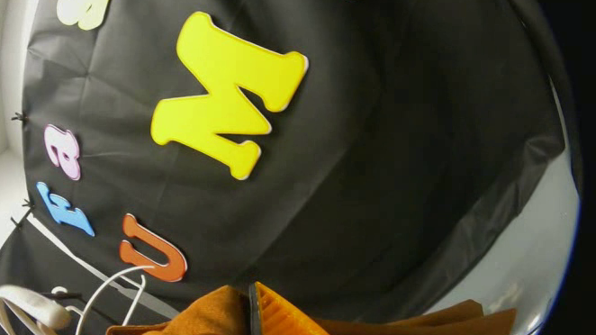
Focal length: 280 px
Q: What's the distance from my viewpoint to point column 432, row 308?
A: 34.7 in.
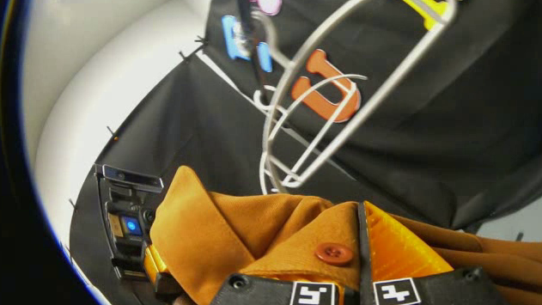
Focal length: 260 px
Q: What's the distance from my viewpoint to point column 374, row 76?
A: 30.5 in.
